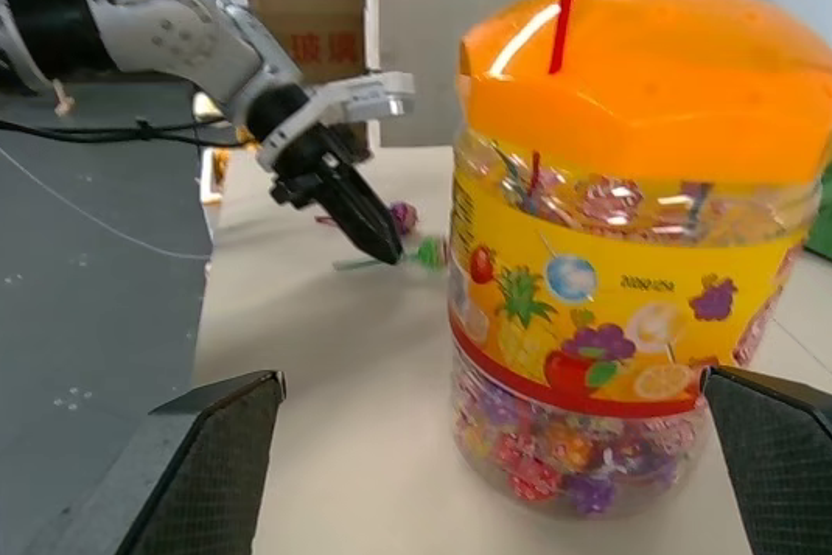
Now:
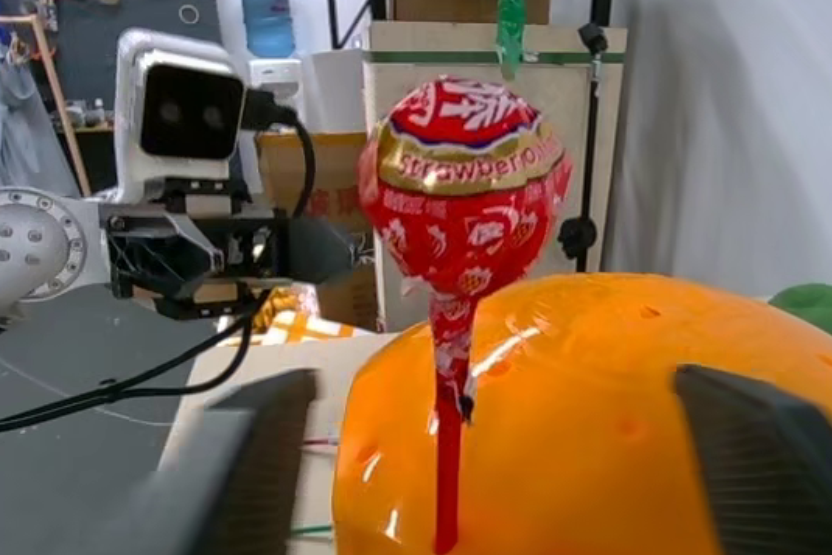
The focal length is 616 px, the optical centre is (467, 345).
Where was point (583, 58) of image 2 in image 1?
out of view
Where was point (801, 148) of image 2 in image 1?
[787, 1]
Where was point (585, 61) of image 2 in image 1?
out of view
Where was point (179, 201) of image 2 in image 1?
out of view
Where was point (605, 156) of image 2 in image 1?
hidden
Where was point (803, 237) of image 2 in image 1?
hidden
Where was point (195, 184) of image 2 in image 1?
out of view
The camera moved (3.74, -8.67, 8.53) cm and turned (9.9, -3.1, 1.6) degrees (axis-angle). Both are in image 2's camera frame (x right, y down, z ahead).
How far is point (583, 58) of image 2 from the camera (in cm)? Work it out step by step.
Same point in image 1: out of view, so can't triangulate
Depth by eye ≈ 102.7 cm
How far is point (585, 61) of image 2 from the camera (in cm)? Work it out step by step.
Same point in image 1: out of view, so can't triangulate
Depth by eye ≈ 103.1 cm
